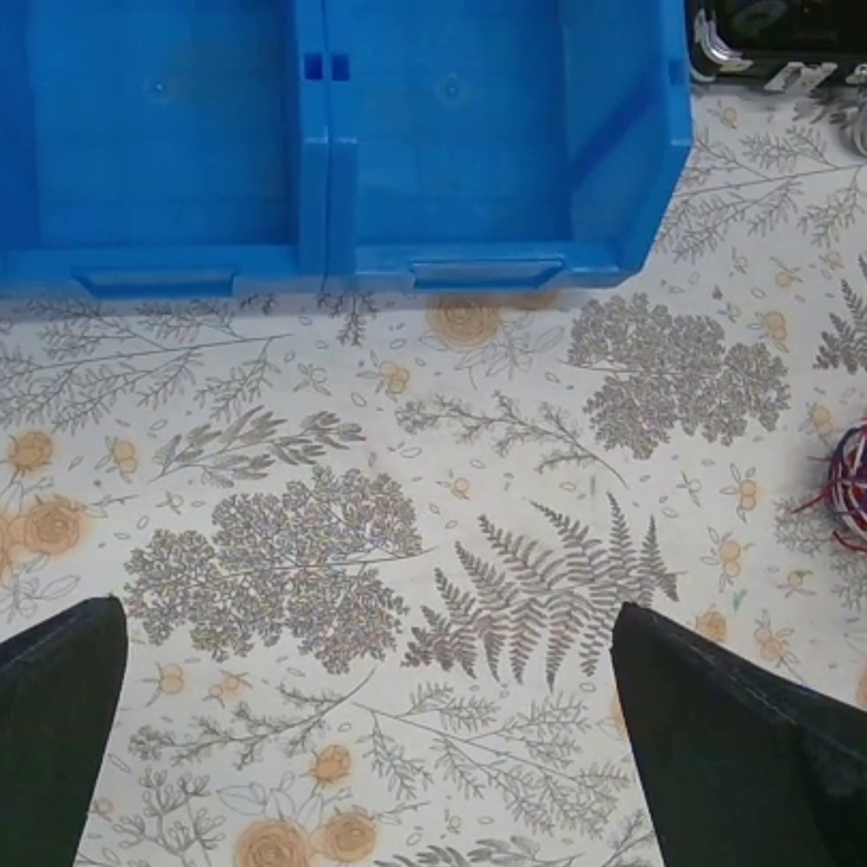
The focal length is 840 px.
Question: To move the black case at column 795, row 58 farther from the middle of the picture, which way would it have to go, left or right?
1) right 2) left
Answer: 1) right

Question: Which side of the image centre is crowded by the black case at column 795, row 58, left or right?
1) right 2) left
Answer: 1) right

